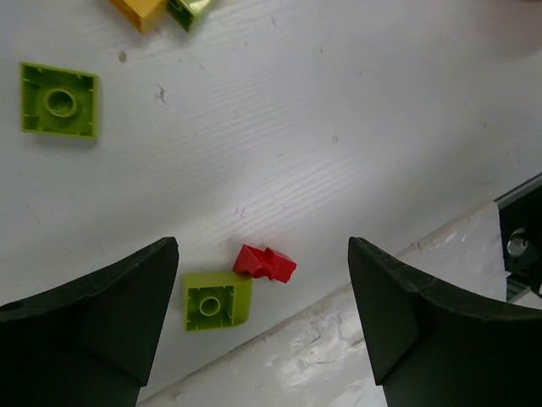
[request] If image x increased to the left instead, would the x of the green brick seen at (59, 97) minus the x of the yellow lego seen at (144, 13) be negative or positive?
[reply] positive
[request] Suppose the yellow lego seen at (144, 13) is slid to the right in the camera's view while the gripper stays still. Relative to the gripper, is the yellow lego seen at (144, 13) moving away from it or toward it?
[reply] toward it
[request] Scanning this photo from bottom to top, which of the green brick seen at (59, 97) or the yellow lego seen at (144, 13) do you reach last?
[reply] the yellow lego
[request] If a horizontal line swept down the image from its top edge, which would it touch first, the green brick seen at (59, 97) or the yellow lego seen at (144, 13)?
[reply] the yellow lego
